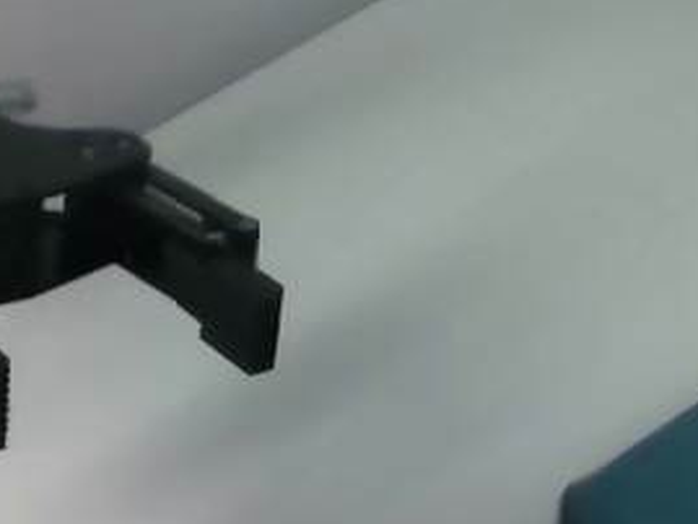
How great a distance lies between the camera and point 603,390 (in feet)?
1.493

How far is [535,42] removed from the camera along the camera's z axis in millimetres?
688

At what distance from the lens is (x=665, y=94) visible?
1.943ft

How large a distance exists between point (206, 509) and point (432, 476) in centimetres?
8.1

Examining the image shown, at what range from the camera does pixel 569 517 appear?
13.34 inches

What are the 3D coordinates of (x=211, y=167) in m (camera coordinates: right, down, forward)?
(-0.064, -0.044, 0.738)

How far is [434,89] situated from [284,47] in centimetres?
18.6

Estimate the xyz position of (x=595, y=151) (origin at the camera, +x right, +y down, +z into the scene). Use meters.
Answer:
(0.092, -0.041, 0.579)

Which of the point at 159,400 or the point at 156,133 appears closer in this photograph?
the point at 159,400

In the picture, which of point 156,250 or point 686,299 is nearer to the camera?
point 156,250

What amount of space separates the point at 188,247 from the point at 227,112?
1.496 feet

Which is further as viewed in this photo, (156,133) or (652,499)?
(156,133)

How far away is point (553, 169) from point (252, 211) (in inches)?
5.86

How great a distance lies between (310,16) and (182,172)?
16.0 cm

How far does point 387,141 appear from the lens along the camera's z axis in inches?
26.41

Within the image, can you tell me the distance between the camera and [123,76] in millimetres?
845

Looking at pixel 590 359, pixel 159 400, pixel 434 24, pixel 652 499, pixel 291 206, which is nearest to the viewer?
pixel 652 499

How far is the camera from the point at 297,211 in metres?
0.653

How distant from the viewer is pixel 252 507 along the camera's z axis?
48.7 centimetres

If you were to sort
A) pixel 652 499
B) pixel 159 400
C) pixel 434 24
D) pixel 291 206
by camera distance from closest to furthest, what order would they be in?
pixel 652 499 < pixel 159 400 < pixel 291 206 < pixel 434 24

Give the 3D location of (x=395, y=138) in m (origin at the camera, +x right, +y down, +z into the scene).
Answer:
(0.020, -0.053, 0.669)

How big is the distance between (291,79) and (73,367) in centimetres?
22.4

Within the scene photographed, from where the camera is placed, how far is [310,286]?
592 mm
